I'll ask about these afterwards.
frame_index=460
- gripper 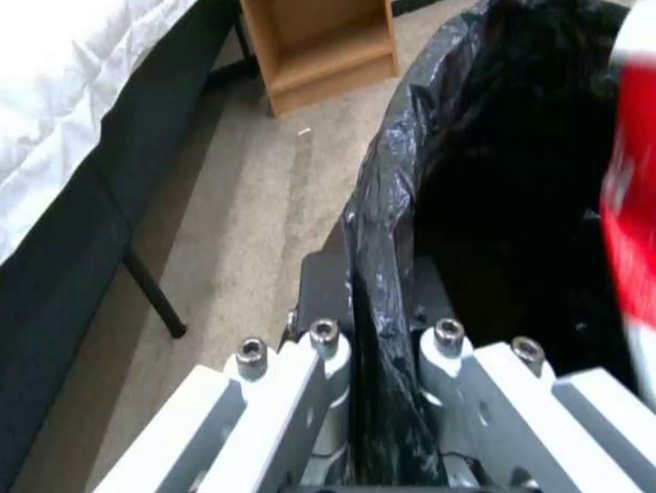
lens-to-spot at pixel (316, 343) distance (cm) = 9.0
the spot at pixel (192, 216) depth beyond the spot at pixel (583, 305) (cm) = 75.7
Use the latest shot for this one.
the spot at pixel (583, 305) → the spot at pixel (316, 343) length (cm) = 19.7
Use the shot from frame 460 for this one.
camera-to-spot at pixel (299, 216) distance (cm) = 83.8
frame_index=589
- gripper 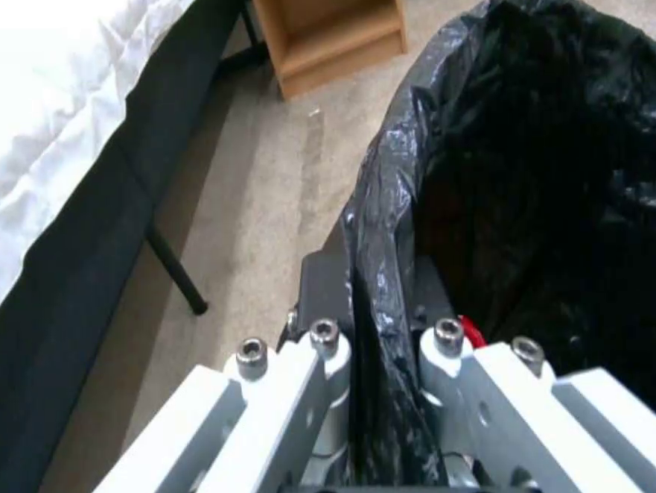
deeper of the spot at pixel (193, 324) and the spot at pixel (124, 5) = spot at pixel (193, 324)
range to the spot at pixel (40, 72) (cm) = 36.6
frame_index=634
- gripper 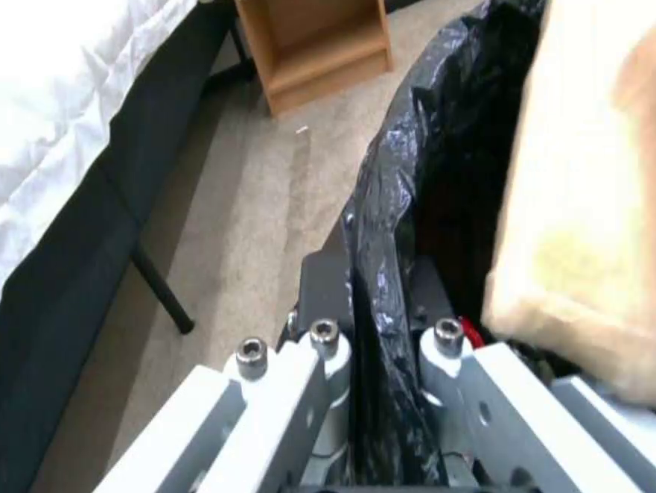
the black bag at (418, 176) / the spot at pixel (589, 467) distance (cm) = 7.1
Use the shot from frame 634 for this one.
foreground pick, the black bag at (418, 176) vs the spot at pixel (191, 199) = black bag at (418, 176)
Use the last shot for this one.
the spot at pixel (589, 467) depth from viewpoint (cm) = 5.7
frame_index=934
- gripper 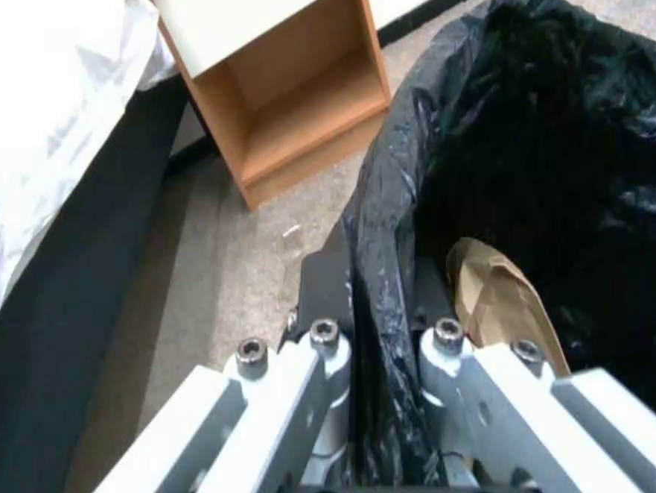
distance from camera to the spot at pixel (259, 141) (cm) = 98.2
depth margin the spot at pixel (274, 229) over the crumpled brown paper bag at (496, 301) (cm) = 65.1
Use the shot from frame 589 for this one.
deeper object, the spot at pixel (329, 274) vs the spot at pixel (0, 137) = spot at pixel (0, 137)
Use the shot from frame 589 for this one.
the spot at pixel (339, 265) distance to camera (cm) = 11.4
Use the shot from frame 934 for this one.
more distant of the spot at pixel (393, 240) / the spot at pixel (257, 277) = spot at pixel (257, 277)
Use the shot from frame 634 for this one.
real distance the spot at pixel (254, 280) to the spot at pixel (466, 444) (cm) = 71.0
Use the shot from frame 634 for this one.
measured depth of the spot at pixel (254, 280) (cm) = 77.0
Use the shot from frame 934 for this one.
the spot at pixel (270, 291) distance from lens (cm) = 74.1
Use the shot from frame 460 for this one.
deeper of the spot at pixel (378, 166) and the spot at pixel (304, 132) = spot at pixel (304, 132)
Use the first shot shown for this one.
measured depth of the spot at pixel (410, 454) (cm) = 8.7
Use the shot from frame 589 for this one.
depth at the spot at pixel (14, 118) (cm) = 33.5
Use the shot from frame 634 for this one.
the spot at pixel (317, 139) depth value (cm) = 101.8
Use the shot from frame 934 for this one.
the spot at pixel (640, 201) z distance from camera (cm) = 17.9
